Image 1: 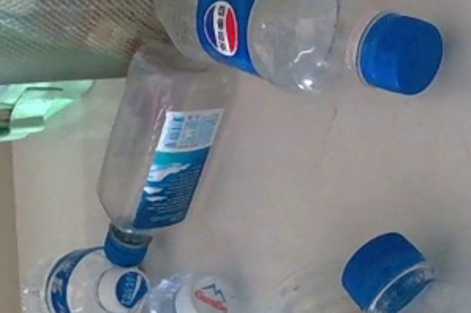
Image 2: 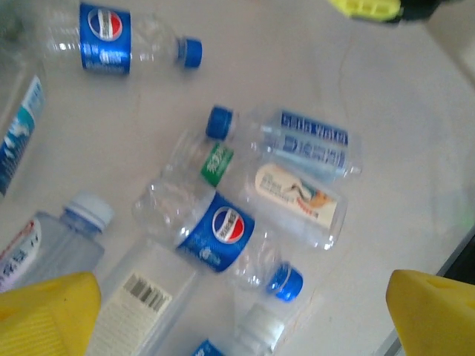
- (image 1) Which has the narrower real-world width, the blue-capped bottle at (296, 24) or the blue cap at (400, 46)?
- the blue cap
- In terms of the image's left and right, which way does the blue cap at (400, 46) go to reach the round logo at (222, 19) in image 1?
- left
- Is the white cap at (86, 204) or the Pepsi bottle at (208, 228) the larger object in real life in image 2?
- the Pepsi bottle
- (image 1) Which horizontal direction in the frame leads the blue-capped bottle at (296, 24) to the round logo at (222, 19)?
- left
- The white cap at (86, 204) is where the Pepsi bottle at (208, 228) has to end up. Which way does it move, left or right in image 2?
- left
